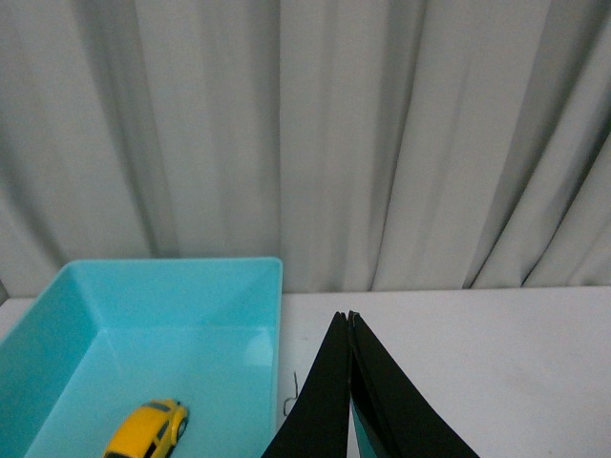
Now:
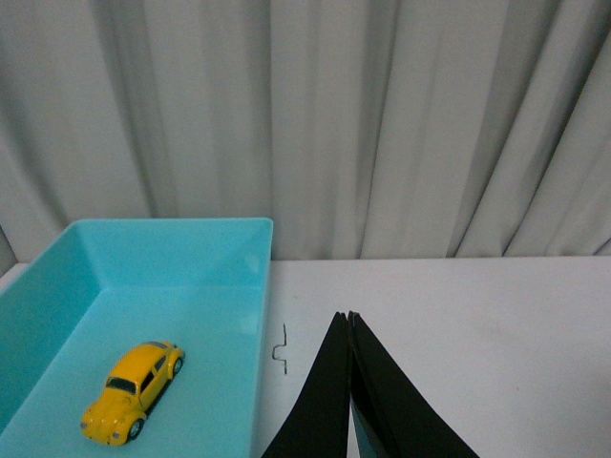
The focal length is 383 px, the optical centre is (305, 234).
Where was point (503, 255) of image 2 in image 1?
[522, 285]
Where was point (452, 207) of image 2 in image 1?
[471, 239]
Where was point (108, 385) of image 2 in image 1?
[106, 457]
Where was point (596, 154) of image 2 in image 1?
out of view
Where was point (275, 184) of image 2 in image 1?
[284, 219]
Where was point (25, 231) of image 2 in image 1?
[17, 267]
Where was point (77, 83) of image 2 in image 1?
[69, 117]
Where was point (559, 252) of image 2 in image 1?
[582, 282]
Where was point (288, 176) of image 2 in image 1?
[298, 211]
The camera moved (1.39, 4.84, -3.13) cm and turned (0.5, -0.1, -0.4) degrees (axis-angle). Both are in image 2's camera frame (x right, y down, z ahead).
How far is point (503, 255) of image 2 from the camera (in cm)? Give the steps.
In image 1: (522, 285)
Lens distortion: small
With the camera's turn undone = (522, 285) rotated by (-0.5, 0.1, 0.4) degrees = (523, 290)
Disparity in y = 290 - 255 = 35 px
Pixels from centre = 290 - 234 = 56 px
Depth = (focal length * move down - pixels from centre * move ahead) / disparity = (383 * 4.84 - 56 * (-3.13)) / 35 = (1853.72 - (-175.28)) / 35 = 2029 / 35 = 58.0 cm
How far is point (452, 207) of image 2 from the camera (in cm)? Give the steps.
In image 1: (471, 239)
Lens distortion: small
With the camera's turn undone = (471, 239) rotated by (-0.5, 0.1, 0.4) degrees = (472, 244)
Disparity in y = 244 - 207 = 37 px
Pixels from centre = 244 - 234 = 10 px
Depth = (focal length * move down - pixels from centre * move ahead) / disparity = (383 * 4.84 - 10 * (-3.13)) / 37 = (1853.72 - (-31.3)) / 37 = 1885.02 / 37 = 50.9 cm
